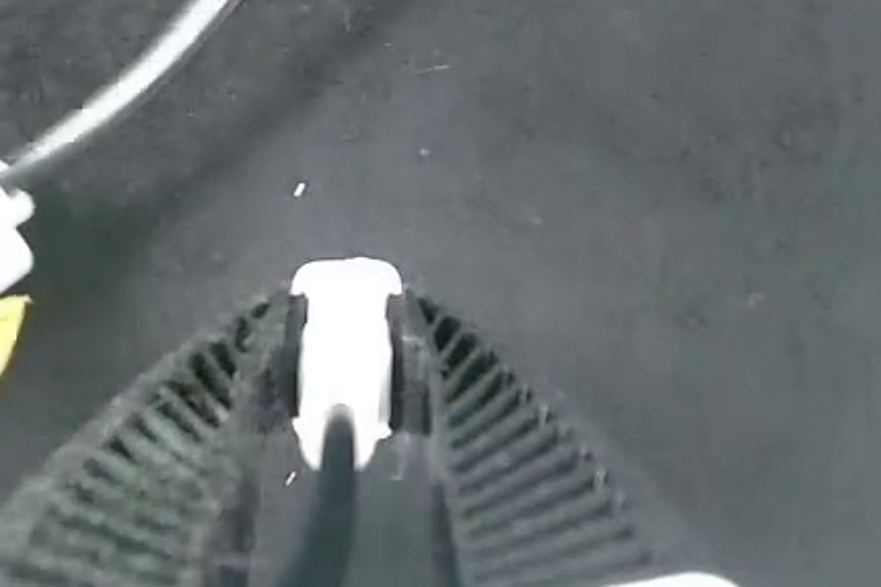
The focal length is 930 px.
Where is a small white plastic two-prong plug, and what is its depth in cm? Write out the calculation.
Position in the image: (346, 363)
Edge pixels: (297, 363), (398, 363)
Span in the image = 398 - 297 = 101 px
Real span ≈ 1.3 cm
Depth = focal length * real span / span in the image = 930 * 1.3 / 101 = 12.0 cm
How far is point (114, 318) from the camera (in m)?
0.173
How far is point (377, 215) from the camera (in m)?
0.176
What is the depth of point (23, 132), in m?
0.168
